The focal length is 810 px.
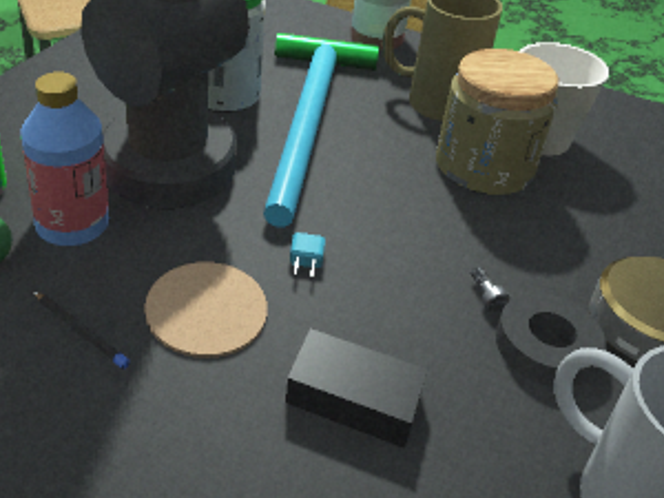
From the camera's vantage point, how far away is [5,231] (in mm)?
593

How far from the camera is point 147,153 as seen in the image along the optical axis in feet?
2.191

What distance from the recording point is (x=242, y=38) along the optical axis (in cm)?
64.1

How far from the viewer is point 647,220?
2.423ft

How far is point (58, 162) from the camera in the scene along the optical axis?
0.576 m

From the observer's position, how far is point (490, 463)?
1.785 feet

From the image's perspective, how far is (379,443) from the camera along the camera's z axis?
1.781 ft

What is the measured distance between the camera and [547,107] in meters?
0.692

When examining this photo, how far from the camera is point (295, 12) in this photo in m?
0.967
